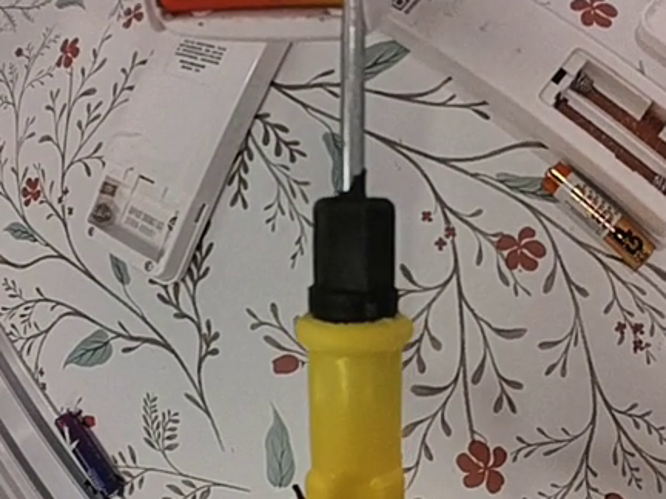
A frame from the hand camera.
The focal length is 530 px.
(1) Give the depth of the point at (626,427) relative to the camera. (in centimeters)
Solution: 14.7 cm.
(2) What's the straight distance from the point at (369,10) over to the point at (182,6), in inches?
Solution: 1.6 in.
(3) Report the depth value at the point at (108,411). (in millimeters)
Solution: 209 mm.
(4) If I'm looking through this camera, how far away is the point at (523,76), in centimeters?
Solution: 15.1 cm.
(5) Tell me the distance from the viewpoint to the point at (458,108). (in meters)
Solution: 0.178 m.
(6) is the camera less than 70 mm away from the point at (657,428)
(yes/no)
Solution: No.
